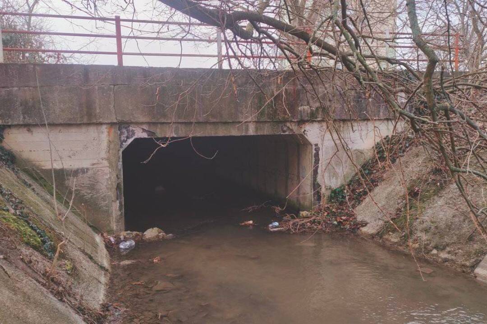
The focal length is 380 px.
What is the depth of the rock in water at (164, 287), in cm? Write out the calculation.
Edges: (152, 286), (174, 286)
Physical size ≈ 31.0 cm
Size in pixels = 174 - 152 = 22 px
Depth = focal length × physical size / size in pixels = 380 × 31.0 / 22 = 535.5 cm
